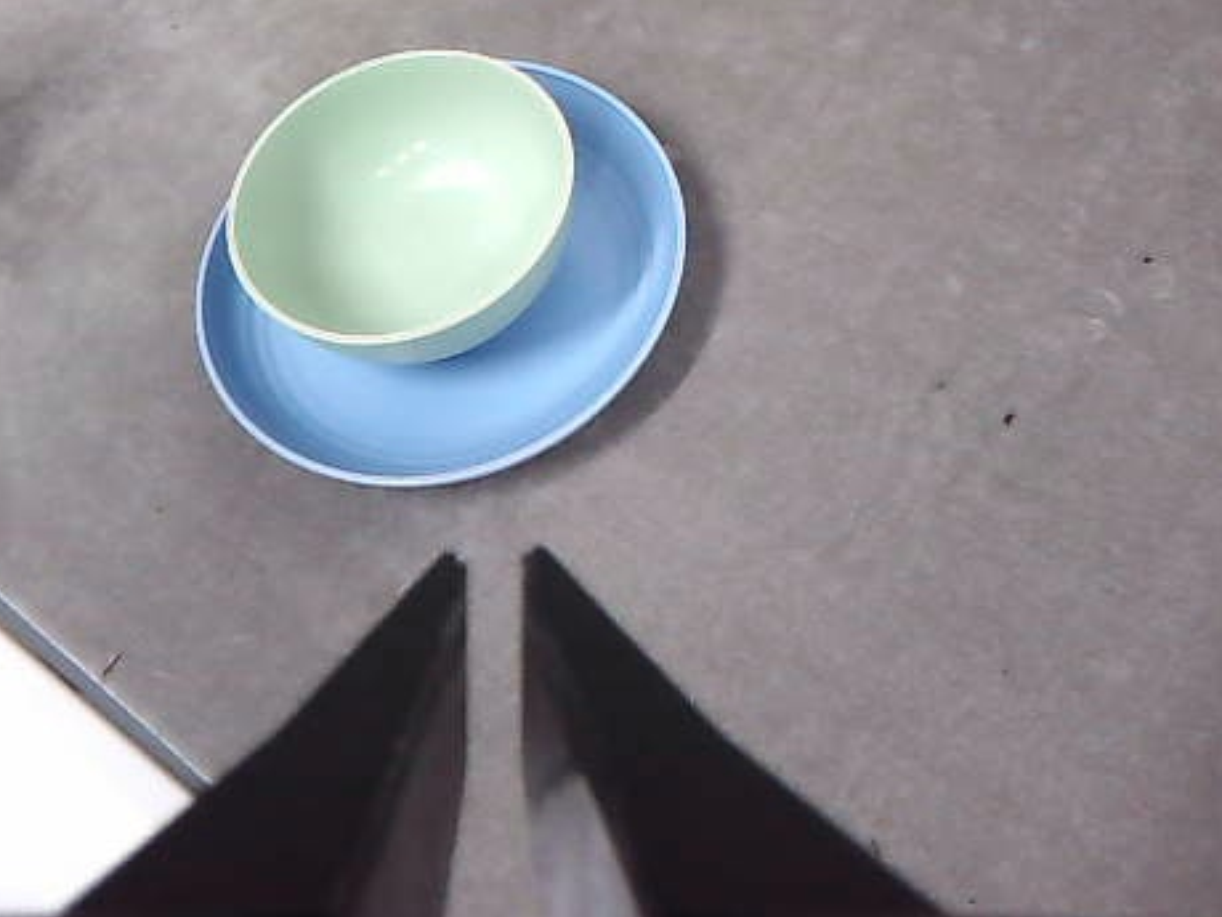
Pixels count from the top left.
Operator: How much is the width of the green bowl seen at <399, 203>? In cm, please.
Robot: Roughly 13.1 cm
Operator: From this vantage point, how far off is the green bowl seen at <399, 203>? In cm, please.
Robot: Roughly 49.6 cm
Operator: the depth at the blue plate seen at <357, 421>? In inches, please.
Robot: Roughly 17.9 in
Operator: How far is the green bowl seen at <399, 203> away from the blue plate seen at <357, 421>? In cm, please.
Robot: Roughly 9.6 cm
